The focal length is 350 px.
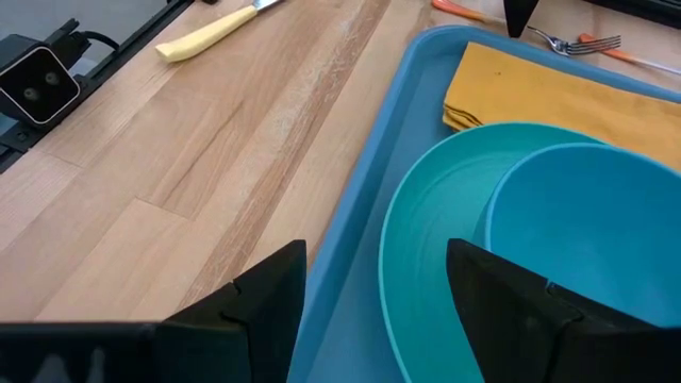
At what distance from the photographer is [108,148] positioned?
0.257 metres

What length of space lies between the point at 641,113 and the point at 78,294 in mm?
481

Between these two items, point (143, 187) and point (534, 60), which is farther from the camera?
point (534, 60)

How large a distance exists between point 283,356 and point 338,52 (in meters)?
0.311

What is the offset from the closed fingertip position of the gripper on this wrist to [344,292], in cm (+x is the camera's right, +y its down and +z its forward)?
(-0.9, 4.4, 11.3)

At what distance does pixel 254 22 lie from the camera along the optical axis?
34.7cm

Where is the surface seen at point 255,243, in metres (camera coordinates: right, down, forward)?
(-0.057, 0.033, 0.233)

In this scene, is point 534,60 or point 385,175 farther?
point 534,60

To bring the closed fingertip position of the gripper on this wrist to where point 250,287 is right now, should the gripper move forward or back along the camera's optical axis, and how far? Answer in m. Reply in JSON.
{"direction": "back", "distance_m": 0.038}

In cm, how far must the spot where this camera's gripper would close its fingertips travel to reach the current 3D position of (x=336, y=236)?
11.1

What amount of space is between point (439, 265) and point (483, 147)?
0.327 ft

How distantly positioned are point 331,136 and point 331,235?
0.098 metres

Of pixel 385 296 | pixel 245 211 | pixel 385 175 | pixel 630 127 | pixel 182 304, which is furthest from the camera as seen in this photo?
pixel 630 127

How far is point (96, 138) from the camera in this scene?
260 millimetres

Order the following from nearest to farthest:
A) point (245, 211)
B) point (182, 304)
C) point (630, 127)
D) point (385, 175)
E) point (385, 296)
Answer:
1. point (385, 296)
2. point (182, 304)
3. point (245, 211)
4. point (385, 175)
5. point (630, 127)

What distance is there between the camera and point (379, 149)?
10.08 inches

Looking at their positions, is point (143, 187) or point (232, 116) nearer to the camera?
point (143, 187)

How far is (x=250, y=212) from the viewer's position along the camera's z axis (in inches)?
9.58

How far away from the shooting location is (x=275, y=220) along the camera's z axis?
0.242 meters

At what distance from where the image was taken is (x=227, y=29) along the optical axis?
32.6 cm

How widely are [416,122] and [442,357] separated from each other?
0.609ft

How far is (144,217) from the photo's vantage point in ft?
0.765

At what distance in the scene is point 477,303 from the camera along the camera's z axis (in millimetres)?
87

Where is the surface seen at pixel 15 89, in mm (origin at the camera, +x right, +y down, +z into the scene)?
(-215, -69, 227)

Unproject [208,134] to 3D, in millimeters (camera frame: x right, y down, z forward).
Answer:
(-105, -47, 273)

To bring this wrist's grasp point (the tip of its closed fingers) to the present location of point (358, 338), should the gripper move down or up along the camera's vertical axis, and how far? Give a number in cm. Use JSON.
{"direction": "down", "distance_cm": 6.9}

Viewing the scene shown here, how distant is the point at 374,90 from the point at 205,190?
170 mm
